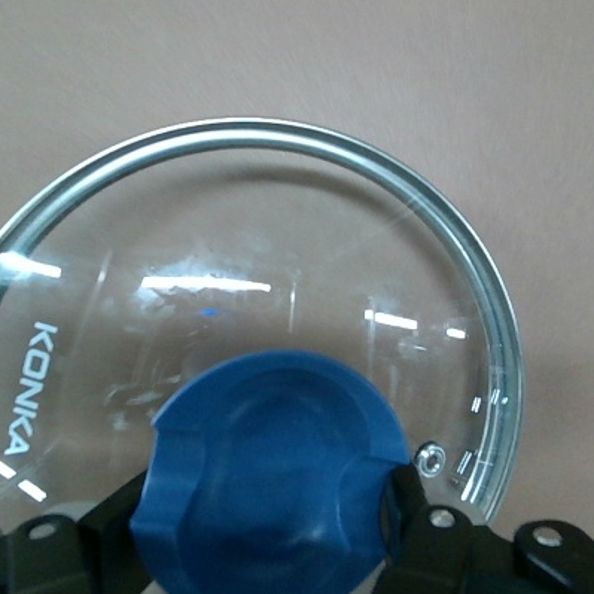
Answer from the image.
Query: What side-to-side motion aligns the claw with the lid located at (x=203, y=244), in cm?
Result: left by 2.5 cm
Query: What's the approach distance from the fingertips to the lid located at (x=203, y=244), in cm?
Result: approx. 1.3 cm
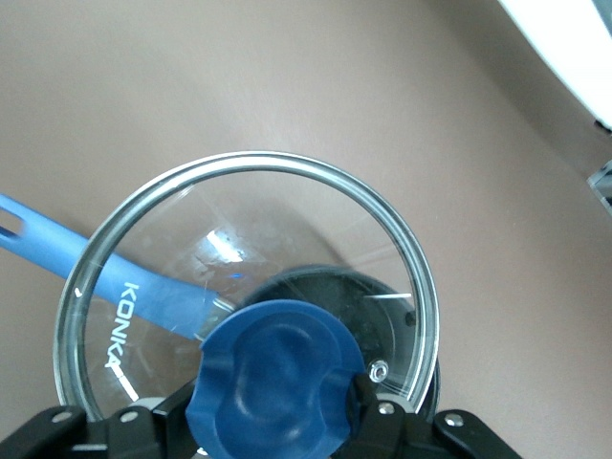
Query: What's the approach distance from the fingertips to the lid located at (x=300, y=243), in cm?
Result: approx. 18.0 cm
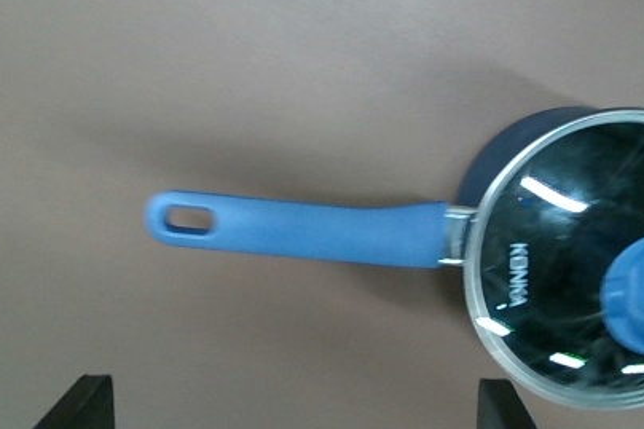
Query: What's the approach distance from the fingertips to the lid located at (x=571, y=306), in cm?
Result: approx. 16.9 cm
